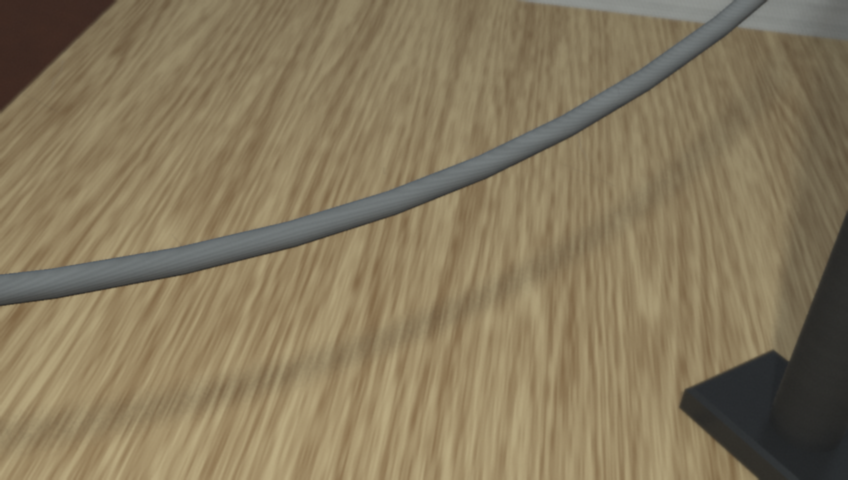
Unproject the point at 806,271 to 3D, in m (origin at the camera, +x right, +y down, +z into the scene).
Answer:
(0.202, 0.017, 0.525)

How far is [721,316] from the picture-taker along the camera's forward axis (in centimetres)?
48.8

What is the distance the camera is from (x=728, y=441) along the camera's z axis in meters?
0.41

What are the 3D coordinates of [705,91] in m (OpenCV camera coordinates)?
(0.197, -0.104, 0.695)

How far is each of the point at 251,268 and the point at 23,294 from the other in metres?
0.32

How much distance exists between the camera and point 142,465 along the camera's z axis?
1.261 feet

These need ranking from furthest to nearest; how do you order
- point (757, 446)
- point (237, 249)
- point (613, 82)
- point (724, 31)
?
point (613, 82) → point (757, 446) → point (724, 31) → point (237, 249)

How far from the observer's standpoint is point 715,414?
412 mm

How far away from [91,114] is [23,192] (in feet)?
0.30

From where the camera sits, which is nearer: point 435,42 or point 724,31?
point 724,31

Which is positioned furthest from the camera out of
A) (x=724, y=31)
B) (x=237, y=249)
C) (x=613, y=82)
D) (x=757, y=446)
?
(x=613, y=82)

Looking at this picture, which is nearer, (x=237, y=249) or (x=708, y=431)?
(x=237, y=249)

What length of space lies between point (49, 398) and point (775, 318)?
338 millimetres

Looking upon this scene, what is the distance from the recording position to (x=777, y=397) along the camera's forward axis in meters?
0.40

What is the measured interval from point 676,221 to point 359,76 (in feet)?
0.79

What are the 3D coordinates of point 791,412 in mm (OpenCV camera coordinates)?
(145, 68, 393)

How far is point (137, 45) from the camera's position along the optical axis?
27.02 inches

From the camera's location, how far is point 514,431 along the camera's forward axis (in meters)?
0.41

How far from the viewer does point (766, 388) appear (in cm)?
42.5

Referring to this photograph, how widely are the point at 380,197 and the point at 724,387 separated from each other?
264 millimetres

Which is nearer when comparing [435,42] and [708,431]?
[708,431]

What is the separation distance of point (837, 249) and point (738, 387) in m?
0.09

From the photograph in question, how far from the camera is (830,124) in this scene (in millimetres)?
668
